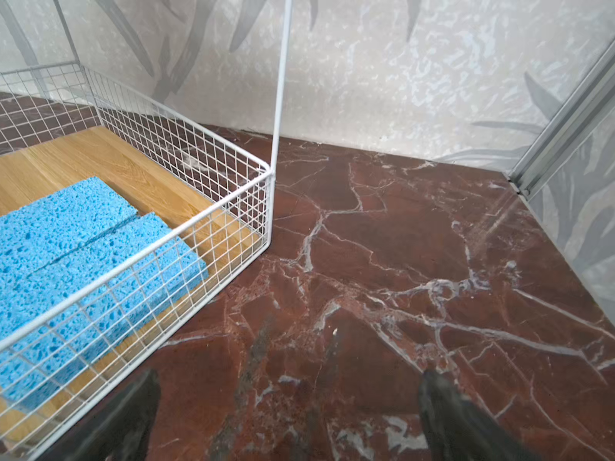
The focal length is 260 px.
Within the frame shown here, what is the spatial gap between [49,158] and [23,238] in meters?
0.138

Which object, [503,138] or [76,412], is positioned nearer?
[76,412]

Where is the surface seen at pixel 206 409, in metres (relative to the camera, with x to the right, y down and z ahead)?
(-0.063, 0.105, 0.157)

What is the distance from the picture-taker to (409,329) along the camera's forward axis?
21.7 centimetres

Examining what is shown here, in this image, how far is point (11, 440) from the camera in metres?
0.118

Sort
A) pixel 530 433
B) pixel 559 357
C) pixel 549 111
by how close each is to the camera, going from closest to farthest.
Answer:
pixel 530 433 → pixel 559 357 → pixel 549 111

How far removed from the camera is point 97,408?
145mm

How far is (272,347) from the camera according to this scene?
18.8cm

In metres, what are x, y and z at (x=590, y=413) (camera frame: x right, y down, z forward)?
(0.195, 0.119, 0.197)

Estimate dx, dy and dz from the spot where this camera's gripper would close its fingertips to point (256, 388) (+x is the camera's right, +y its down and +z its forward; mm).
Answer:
(-25, 47, 76)

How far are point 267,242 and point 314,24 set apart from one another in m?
0.287

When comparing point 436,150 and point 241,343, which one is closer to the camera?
point 241,343

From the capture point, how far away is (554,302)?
0.852 ft

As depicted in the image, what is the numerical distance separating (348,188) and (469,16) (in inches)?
9.47

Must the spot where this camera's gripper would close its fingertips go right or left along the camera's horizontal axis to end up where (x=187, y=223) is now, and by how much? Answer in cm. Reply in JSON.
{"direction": "left", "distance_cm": 6.0}

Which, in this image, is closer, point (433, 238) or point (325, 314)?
point (325, 314)

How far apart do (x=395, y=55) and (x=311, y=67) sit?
0.114 meters

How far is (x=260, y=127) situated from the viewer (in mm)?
430

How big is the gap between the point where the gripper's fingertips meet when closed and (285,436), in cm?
9.0

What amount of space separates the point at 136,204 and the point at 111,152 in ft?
0.337

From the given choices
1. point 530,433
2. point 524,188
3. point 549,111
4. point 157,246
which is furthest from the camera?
point 524,188

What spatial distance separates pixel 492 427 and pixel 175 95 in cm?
49.7

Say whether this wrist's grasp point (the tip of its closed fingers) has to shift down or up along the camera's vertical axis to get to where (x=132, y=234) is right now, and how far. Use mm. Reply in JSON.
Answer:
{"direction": "up", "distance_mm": 48}

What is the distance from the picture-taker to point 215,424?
152 millimetres

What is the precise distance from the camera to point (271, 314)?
0.673 feet

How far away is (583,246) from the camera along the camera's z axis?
14.37 inches

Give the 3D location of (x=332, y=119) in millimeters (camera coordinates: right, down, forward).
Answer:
(37, -165, 421)
